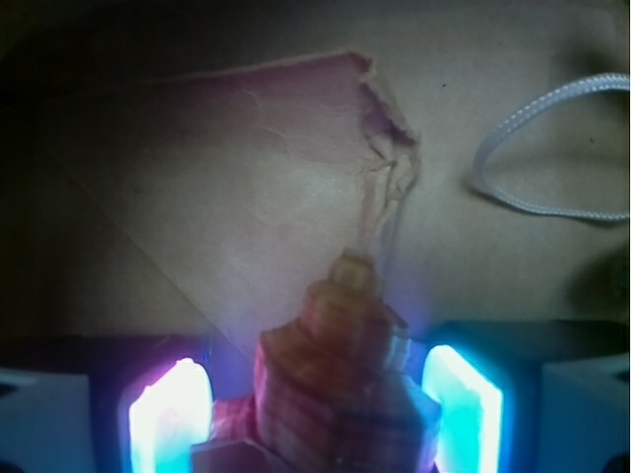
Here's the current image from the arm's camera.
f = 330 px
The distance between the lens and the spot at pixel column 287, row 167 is 11.3 cm.
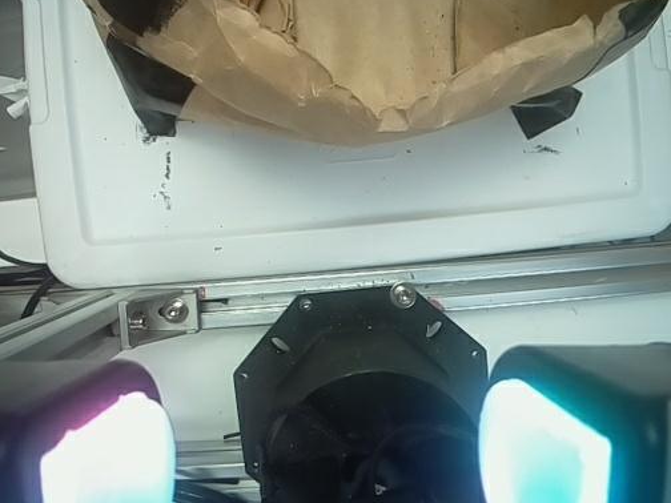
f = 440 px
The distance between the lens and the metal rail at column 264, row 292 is 28.7 cm.
